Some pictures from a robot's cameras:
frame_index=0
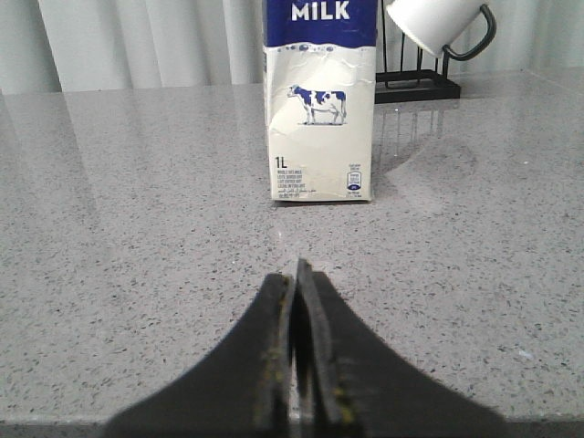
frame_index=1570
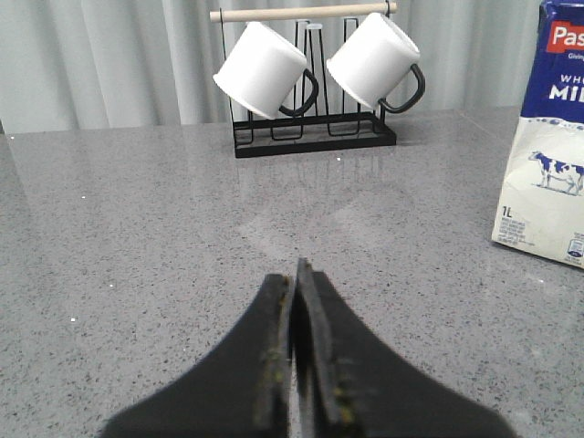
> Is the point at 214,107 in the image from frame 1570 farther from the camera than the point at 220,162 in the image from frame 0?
yes
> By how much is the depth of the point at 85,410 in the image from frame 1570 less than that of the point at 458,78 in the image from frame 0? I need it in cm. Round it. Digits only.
43
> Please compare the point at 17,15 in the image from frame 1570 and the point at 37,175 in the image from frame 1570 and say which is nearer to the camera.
point at 37,175 in the image from frame 1570
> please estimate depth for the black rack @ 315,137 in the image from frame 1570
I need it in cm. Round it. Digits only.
66
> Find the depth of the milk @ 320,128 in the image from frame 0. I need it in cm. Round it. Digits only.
30
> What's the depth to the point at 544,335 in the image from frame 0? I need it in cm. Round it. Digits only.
20
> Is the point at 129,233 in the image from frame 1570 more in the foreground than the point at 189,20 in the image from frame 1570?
yes
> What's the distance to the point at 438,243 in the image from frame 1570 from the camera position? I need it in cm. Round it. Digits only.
39
